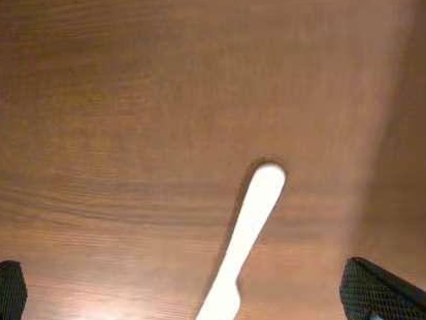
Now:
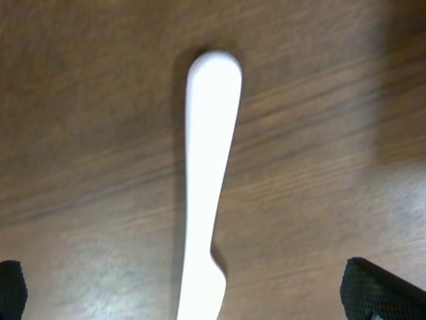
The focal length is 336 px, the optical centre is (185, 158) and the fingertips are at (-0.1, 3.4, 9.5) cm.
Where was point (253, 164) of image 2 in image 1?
[279, 234]
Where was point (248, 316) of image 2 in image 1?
out of view
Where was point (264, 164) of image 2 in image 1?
[286, 236]
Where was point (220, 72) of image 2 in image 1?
[273, 176]
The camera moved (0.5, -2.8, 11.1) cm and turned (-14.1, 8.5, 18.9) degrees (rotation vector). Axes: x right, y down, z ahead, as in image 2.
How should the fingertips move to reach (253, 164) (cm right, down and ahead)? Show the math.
Same point in image 1: (279, 234)
Lens distortion: small
With the camera's turn undone = (279, 234) rotated by (14.1, -8.5, -18.9) degrees = (232, 126)
Shift in y = 126 - 164 = -38 px
Pixels from centre = 126 - 158 = -32 px
Depth = (focal length * move down - pixels from centre * move ahead) / shift = (336 * (-2.8) - (-32) * 11.1) / (-38) = (-940.8 - (-355.2)) / (-38) = -585.6 / (-38) = 15.4 cm
Right of the camera = (x - centre x) * depth / focal length = (253 - 185) * 15.4 / 336 = 3.1 cm
Down from the camera = (y - centre y) * depth / focal length = (164 - 158) * 15.4 / 336 = 0.3 cm
From the fingertips = (right, down, depth) - fingertips = (3.1, 0.3, 15.4) - (-0.1, 3.4, 9.5) = (3.2, -3.1, 5.9) cm
If I closed now, would that point be between the fingertips? no
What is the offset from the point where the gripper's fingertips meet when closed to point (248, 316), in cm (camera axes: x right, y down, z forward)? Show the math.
Same point in image 1: out of view, so can't triangulate
Depth by eye ~ 18.0 cm
Right of the camera = (x - centre x) * depth / focal length = (248 - 185) * 18.0 / 336 = 3.4 cm
Down from the camera = (y - centre y) * depth / focal length = (316 - 158) * 18.0 / 336 = 8.5 cm
From the fingertips = (right, down, depth) - fingertips = (3.4, 8.5, 18.0) - (-0.1, 3.4, 9.5) = (3.5, 5.1, 8.5) cm
If I closed now, would that point be between the fingertips? no
